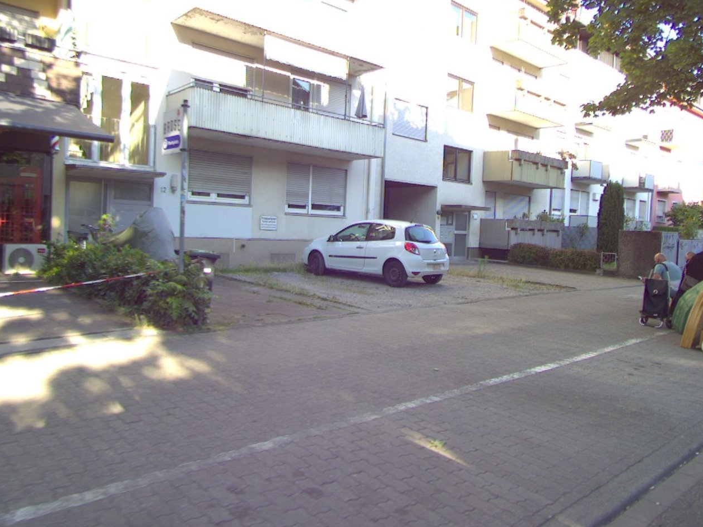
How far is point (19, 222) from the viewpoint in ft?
38.1

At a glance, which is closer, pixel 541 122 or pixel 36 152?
pixel 36 152

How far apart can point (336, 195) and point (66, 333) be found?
12.5 metres

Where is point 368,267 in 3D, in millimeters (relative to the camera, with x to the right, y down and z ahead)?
(396, 94, 13375)

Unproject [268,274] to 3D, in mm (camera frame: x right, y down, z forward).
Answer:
(-2080, 247, 13765)

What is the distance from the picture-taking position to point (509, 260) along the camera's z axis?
2232 cm

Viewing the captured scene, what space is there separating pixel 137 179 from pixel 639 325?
36.8ft

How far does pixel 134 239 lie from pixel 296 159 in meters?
7.87

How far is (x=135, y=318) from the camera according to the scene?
275 inches

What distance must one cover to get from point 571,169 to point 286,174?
18.6 metres

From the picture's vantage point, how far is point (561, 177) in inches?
1004

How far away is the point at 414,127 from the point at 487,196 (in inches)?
215

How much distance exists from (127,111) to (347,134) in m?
6.16

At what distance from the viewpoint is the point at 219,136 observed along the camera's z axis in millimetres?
14587

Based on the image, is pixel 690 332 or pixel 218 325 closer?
pixel 218 325

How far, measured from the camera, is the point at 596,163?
28999 mm

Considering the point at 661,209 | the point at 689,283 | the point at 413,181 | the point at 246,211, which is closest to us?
the point at 689,283

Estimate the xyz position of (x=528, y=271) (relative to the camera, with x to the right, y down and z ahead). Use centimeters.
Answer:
(569, 24, 1828)

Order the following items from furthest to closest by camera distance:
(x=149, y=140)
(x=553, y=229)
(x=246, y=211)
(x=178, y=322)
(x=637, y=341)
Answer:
(x=553, y=229) → (x=246, y=211) → (x=149, y=140) → (x=637, y=341) → (x=178, y=322)

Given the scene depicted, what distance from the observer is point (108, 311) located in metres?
7.60

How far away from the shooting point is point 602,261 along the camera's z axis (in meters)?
22.5

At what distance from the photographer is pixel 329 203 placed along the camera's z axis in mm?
18498

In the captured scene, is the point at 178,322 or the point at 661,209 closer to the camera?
the point at 178,322
